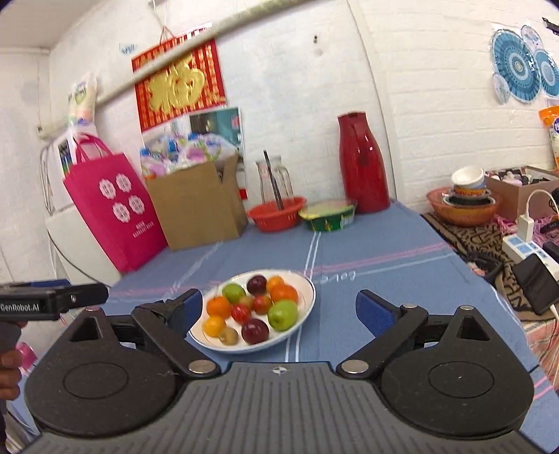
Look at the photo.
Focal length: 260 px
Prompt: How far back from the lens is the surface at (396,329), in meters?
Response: 0.071 meters

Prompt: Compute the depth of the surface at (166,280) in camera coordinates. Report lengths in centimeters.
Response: 58.4 centimeters

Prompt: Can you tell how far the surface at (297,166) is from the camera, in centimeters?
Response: 80.2 centimeters

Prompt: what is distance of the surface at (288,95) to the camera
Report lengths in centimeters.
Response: 72.7 centimeters

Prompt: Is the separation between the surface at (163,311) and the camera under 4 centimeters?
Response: No

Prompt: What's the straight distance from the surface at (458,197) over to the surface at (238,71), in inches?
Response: 30.1 inches

